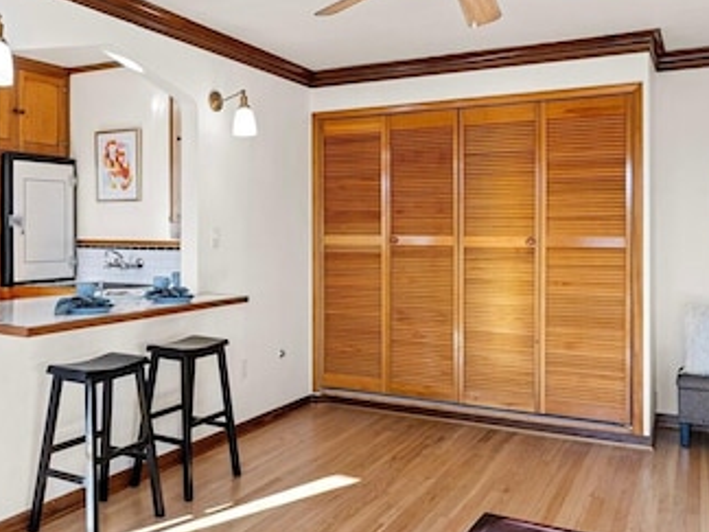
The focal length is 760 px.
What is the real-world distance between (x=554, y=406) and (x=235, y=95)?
8.99ft

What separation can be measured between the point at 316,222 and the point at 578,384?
2.06 metres

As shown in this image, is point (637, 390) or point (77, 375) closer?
point (77, 375)

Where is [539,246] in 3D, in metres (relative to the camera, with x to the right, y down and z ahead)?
(1.13, -0.13, 4.83)

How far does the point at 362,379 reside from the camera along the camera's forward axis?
5444 millimetres

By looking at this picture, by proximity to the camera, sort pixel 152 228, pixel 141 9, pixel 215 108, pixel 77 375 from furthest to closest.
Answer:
pixel 152 228 → pixel 215 108 → pixel 141 9 → pixel 77 375

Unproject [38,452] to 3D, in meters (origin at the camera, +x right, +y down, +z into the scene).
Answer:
(-1.38, 0.81, 3.22)

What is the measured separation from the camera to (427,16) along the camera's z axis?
4.01 m

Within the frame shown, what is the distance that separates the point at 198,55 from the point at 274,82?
889 millimetres

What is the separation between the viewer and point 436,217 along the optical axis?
5.12m

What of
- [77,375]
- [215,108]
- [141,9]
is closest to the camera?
[77,375]

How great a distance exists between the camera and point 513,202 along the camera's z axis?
4.88 meters

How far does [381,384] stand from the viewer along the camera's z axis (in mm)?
5371

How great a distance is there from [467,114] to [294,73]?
121 centimetres

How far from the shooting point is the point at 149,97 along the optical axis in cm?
514

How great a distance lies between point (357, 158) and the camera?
5.37 meters

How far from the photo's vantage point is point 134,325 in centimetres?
372

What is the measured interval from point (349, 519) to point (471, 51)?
2.97 meters

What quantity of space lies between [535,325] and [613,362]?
49 cm

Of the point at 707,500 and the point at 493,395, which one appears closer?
the point at 707,500

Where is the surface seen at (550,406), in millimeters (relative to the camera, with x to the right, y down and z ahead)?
(1193, 858, 4864)

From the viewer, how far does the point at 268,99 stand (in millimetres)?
4953

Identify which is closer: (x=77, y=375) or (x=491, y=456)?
(x=77, y=375)
